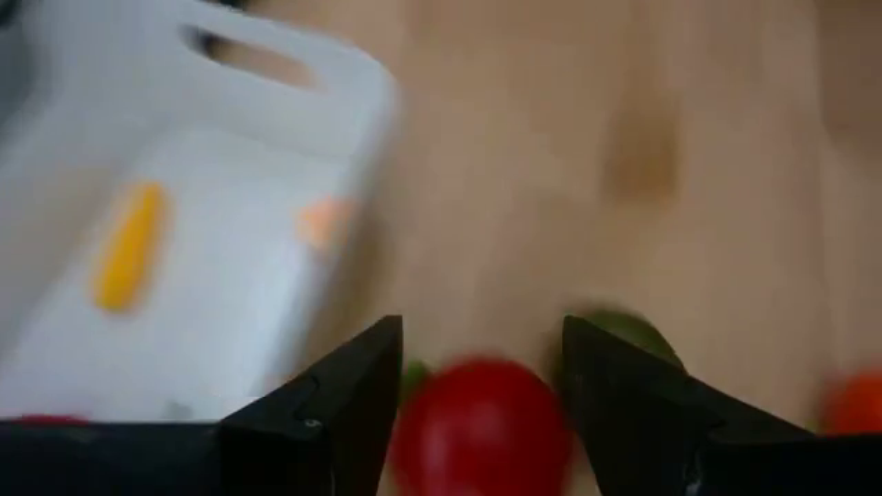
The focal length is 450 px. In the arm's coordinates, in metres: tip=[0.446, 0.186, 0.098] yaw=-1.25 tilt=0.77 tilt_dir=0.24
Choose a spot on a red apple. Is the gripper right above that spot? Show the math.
Red apple: pixel (481, 430)
Where the gripper would land: (461, 369)
Offset right in the image ≈ 0.006 m
Offset up in the image ≈ -0.021 m
Image right, in the arm's axes = (cos(yaw), sin(yaw)) = (cos(-1.25), sin(-1.25)) = (0.315, -0.949)
Image up, in the arm's axes = (-sin(yaw), cos(yaw)) = (0.949, 0.315)
Move = offset right · image right + offset up · image up = 0.006 · (0.315, -0.949) + (-0.021) · (0.949, 0.315) = (-0.018, -0.012) m
New position = tip + move = (0.446, 0.186) + (-0.018, -0.012) = (0.428, 0.174) m
Length of the move = √((-0.018)² + (-0.012)²) = 0.022 m
Lined up (within 0.02 m)? 0.022 ≥ 0.02, so no
